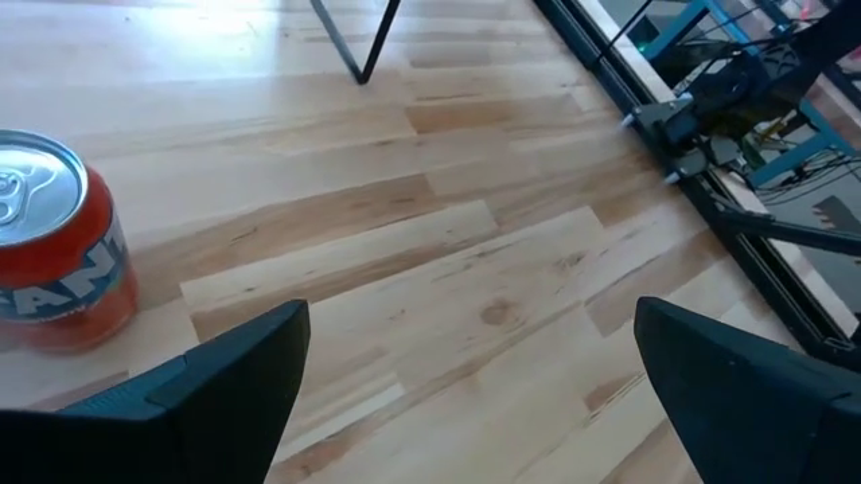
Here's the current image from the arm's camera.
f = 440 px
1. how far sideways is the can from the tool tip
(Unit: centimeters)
Estimate: 16 cm to the left.
